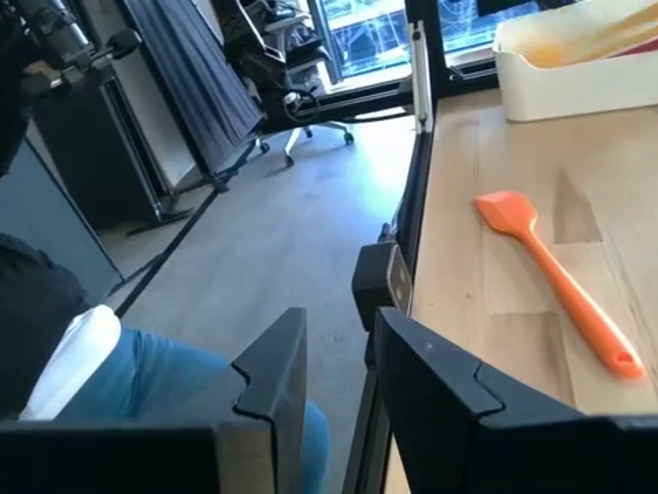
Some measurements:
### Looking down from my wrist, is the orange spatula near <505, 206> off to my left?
nope

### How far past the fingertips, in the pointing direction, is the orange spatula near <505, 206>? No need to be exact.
27 cm

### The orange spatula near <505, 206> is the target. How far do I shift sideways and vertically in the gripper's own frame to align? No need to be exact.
right: 16 cm and down: 4 cm

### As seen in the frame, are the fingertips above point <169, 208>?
nope

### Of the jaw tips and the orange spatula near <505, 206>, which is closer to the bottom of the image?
the jaw tips

